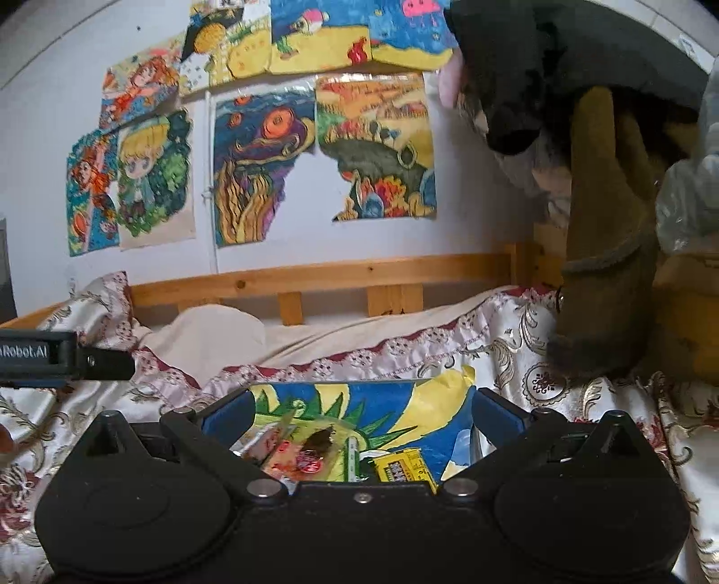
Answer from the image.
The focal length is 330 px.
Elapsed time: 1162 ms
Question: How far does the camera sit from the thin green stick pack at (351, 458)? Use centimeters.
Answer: 34.6

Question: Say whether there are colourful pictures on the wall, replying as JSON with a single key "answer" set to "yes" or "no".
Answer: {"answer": "yes"}

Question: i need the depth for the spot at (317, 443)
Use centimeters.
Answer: 36.3

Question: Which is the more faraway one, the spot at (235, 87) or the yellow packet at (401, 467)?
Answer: spot at (235, 87)

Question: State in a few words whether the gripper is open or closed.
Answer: The gripper is open.

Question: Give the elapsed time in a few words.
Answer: 1162 ms

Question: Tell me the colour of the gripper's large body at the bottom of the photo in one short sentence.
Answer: The gripper's body is black.

